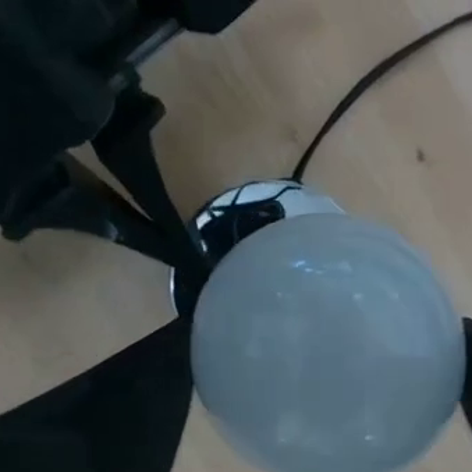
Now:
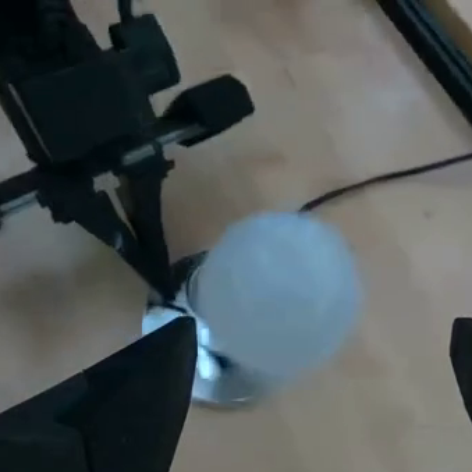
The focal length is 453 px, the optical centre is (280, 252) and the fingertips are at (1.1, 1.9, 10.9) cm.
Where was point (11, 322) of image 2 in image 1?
[8, 303]
